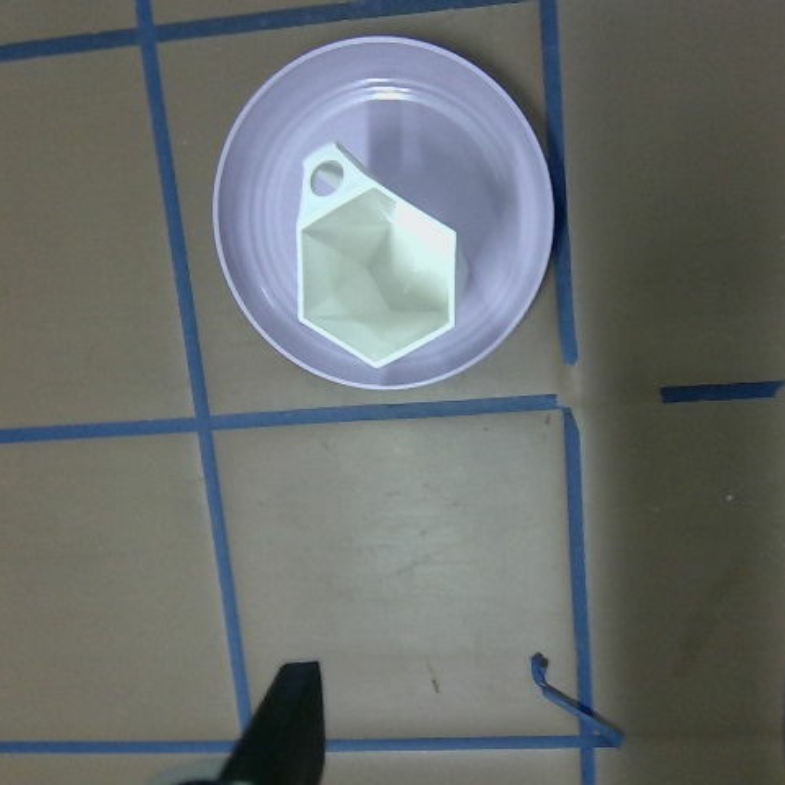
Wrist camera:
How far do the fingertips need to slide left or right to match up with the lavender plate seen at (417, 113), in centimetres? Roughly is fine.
6cm left to line up with the lavender plate seen at (417, 113).
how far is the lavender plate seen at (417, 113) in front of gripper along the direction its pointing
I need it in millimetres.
About 302mm.
